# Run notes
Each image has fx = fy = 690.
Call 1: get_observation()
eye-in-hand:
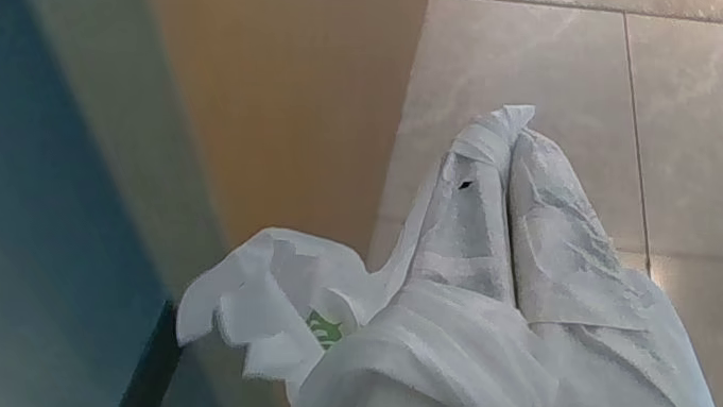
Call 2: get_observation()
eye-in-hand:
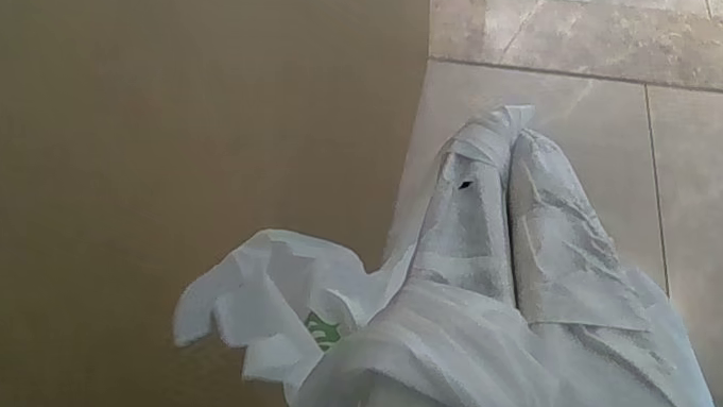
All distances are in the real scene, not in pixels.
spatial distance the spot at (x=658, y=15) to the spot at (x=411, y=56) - 0.650 metres.
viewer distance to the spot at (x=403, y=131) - 1.029 metres.
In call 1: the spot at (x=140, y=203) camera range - 0.404 metres.
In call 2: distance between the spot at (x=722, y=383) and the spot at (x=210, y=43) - 0.787 metres.
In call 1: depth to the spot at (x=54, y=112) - 0.602 metres.
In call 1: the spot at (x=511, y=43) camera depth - 1.290 metres.
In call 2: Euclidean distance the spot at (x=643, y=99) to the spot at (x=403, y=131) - 0.468 metres.
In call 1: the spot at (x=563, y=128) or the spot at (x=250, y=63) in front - The spot at (x=250, y=63).
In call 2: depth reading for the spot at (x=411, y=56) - 1.014 metres.
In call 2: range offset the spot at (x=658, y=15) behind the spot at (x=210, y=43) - 1.030 metres.
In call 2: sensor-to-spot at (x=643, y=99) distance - 1.174 metres.
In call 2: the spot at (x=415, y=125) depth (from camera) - 1.153 metres.
